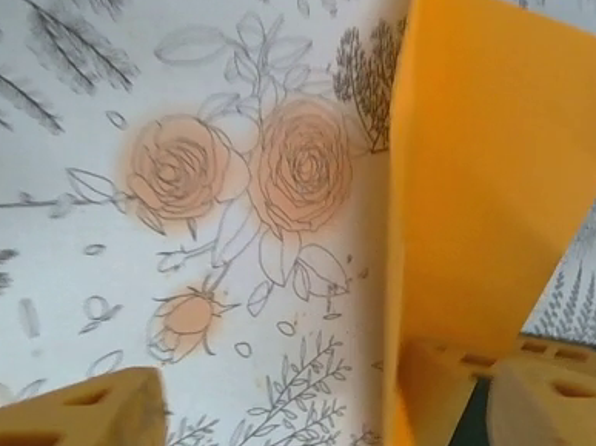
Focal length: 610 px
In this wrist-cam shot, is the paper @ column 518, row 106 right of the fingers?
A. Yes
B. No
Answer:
A
